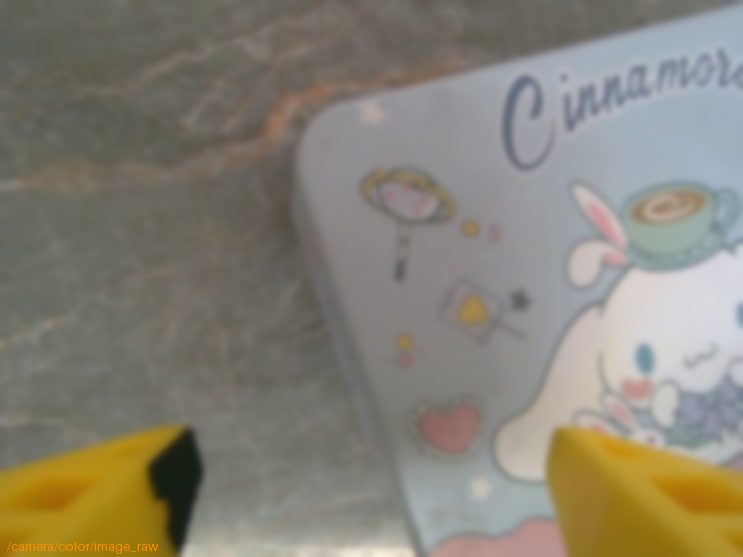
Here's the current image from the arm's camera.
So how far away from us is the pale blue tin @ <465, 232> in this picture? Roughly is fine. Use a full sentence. Along the camera's viewing axis, the pale blue tin @ <465, 232> is 4 in out.
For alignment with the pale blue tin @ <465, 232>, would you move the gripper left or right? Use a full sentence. The pale blue tin @ <465, 232> lies to the gripper's right.
